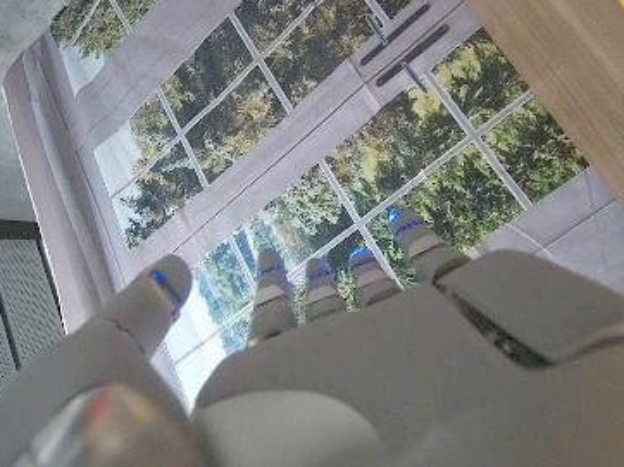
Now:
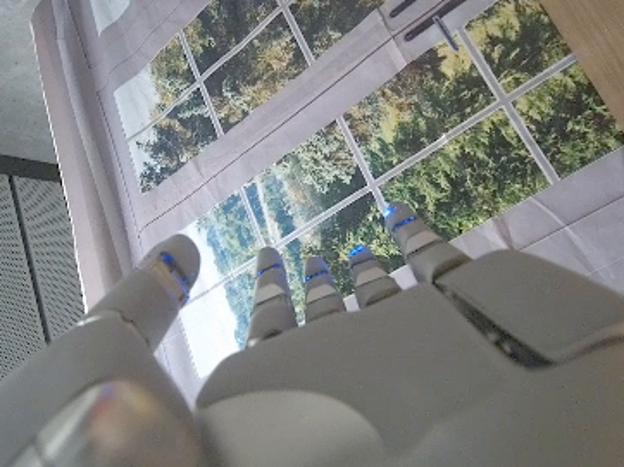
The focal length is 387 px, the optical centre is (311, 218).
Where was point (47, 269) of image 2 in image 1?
[26, 332]
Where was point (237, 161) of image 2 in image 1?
[223, 210]
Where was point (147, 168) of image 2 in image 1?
[132, 223]
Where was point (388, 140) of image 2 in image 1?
[370, 179]
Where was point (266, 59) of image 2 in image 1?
[245, 110]
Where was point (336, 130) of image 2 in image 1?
[320, 173]
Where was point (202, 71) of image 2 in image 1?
[183, 125]
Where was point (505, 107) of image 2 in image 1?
[476, 142]
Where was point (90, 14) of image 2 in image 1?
[64, 76]
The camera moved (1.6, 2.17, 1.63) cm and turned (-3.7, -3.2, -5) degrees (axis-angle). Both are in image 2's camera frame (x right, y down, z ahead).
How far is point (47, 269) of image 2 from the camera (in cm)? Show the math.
Same point in image 1: (26, 332)
Lens distortion: small, but non-square pixels can throw off triangulation
Estimated depth ≈ 135.1 cm
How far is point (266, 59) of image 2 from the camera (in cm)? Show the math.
Same point in image 1: (245, 110)
Lens distortion: small, but non-square pixels can throw off triangulation
Estimated depth ≈ 64.8 cm
